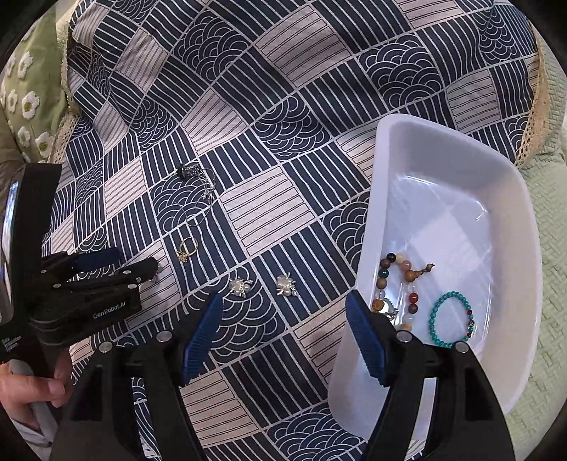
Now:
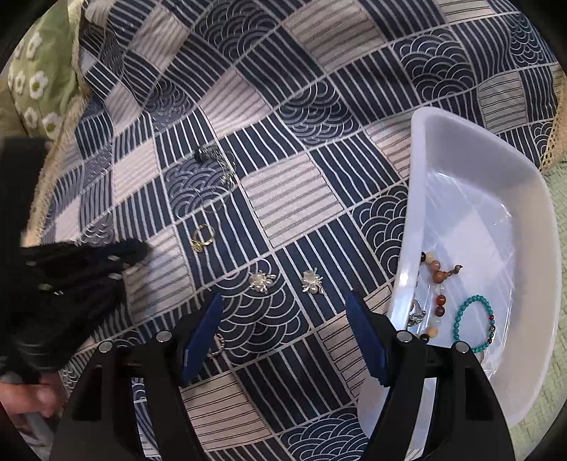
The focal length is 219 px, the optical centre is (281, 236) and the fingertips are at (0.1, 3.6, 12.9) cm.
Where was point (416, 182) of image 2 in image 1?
[378, 188]
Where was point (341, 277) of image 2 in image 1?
[313, 280]
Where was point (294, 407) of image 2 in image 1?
[277, 402]
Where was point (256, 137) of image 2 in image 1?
[234, 153]
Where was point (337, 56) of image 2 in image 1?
[306, 71]
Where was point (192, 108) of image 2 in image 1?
[175, 127]
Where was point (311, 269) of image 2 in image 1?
[285, 273]
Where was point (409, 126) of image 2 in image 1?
[376, 134]
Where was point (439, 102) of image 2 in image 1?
[407, 108]
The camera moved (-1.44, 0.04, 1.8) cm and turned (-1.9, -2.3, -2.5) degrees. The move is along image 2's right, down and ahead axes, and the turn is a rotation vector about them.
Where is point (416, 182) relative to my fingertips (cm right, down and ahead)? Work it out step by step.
Match in image 1: (378, 188)
Lens distortion: too large to triangulate
Depth ≈ 12.7 cm
Right of the camera ≈ 9.3 cm
Down from the camera ≈ -3.7 cm
Offset = (right, down, depth) - fingertips = (9.3, -3.7, 12.7) - (0.1, 3.6, 12.9) = (9.2, -7.3, -0.2) cm
Would closing now pinch that exact spot? no
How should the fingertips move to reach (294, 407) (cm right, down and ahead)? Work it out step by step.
Match in image 1: (277, 402)
Lens distortion: too large to triangulate
Depth ≈ 14.0 cm
Right of the camera ≈ 1.0 cm
Down from the camera ≈ 14.1 cm
Offset = (right, down, depth) - fingertips = (1.0, 14.1, 14.0) - (0.1, 3.6, 12.9) = (0.9, 10.5, 1.1) cm
Would closing now pinch that exact spot? no
